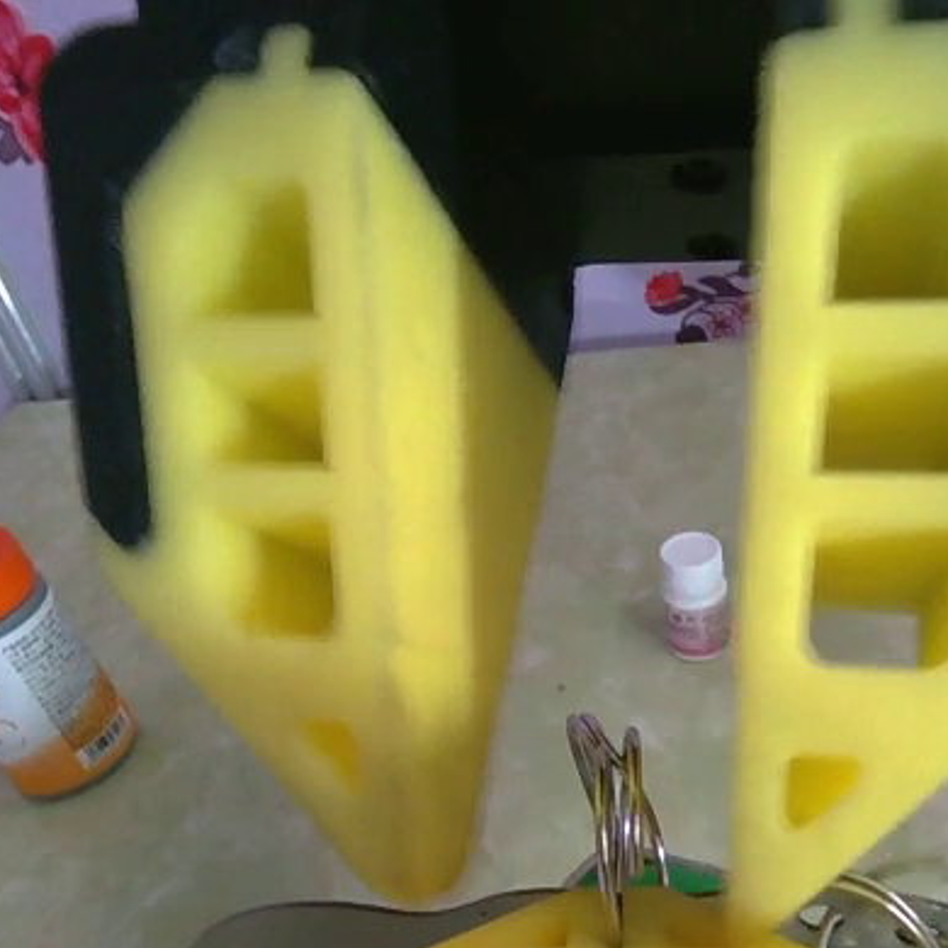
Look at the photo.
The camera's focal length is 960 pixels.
1. In this photo, which way should my eyes move to go from the small white cap at (691, 594) to the orange-capped bottle at (6, 662), left or right?
left
2. On a round trip from its current spot to the orange-capped bottle at (6, 662) and back, does the gripper's outbound leg head left in the camera view?
yes
